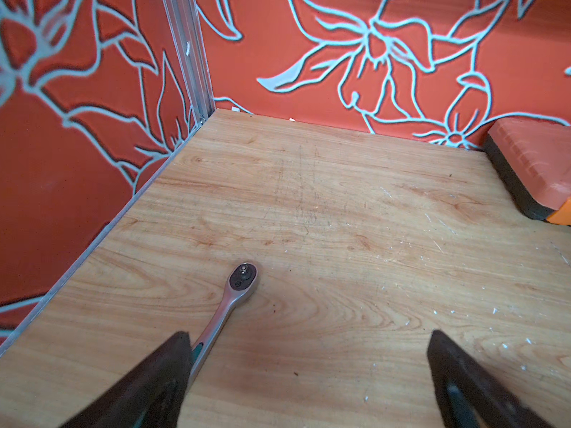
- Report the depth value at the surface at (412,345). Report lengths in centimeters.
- 20.9 cm.
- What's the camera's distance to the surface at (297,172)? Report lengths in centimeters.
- 36.8 cm.
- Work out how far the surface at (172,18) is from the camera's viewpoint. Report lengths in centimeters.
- 37.3 cm.
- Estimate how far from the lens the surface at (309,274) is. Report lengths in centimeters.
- 25.6 cm.
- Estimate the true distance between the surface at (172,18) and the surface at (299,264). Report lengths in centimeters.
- 39.2 cm.
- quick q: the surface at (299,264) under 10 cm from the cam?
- No.
